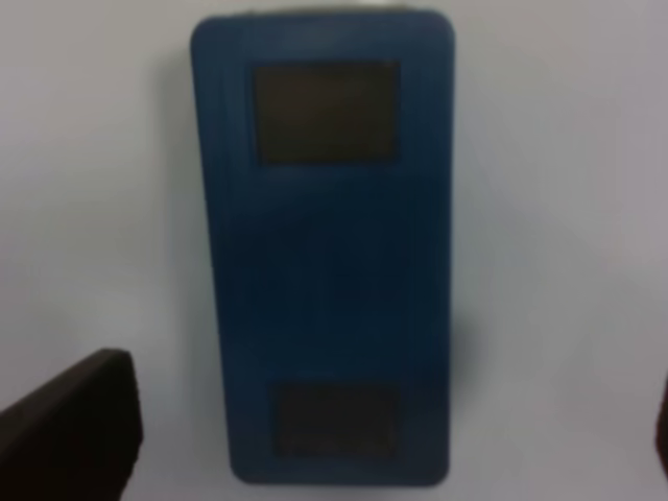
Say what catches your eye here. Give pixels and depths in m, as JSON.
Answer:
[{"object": "whiteboard eraser", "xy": [325, 252], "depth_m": 0.130}]

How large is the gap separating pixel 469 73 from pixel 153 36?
2.75 inches

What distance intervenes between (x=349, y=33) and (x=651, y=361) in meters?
0.095

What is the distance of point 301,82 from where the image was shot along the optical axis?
12.2cm

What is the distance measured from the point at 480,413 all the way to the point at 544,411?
0.014 m

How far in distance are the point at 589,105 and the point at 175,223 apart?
95 mm

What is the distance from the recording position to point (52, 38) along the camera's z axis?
0.474ft

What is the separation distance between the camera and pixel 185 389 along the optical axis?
156mm

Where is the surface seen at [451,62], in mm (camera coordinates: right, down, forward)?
(22, -34, 118)

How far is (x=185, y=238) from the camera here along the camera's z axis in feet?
0.491

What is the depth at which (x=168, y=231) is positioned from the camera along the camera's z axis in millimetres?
150

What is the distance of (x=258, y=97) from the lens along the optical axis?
0.124 meters

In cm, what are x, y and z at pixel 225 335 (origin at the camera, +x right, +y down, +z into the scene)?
(-2.3, 1.9, 13.6)

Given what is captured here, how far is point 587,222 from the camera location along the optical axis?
137mm

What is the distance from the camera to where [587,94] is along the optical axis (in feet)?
0.437
